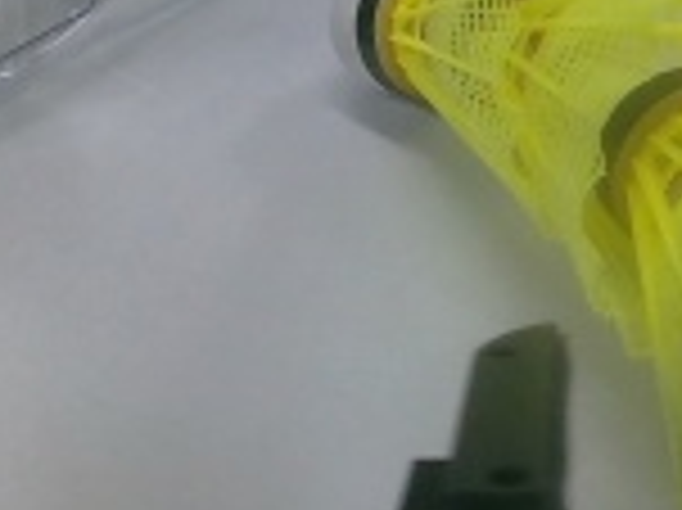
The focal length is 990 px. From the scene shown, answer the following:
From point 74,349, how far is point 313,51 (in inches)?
3.36

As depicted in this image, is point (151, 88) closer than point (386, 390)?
No

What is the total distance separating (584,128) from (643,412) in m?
0.045

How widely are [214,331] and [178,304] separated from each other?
0.011 metres

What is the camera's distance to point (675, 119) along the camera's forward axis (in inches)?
4.63

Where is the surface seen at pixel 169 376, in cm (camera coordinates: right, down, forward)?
(-2.8, 2.1, 17.3)

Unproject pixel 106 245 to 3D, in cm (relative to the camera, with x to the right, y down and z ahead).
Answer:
(-4.3, -0.1, 20.1)

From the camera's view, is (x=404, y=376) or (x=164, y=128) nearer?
(x=404, y=376)

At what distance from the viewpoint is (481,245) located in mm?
175

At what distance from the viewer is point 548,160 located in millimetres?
137

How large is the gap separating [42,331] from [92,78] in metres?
0.074

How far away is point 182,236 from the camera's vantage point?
197 millimetres

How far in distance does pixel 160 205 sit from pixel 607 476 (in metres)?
0.107

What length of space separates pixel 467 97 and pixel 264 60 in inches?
3.01

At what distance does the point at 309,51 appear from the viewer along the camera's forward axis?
228 millimetres

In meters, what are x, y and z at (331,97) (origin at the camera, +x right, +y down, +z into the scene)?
(-0.001, -0.033, 0.215)

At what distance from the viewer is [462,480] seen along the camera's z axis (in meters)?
0.075

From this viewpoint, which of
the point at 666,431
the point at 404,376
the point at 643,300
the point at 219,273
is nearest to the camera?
the point at 643,300

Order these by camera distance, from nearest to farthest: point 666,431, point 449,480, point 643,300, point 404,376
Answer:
point 449,480 < point 643,300 < point 666,431 < point 404,376

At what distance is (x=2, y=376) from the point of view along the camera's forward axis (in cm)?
18.3

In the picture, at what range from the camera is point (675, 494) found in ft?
0.430

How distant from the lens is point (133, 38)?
0.249 metres

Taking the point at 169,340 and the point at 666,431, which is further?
the point at 169,340
